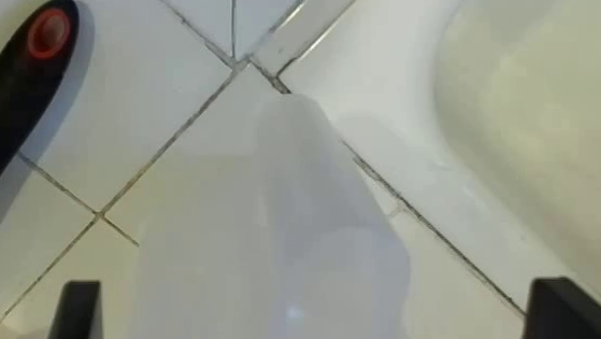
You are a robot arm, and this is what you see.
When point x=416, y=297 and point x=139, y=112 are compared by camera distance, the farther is point x=416, y=297.
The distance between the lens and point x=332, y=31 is 37.2 cm.
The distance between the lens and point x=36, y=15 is 33.7 cm.
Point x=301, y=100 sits 38.1 cm from the camera.
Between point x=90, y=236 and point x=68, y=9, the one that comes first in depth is point x=68, y=9.
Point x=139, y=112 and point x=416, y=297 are 18.1 cm apart.
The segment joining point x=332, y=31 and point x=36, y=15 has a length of 13.4 cm.
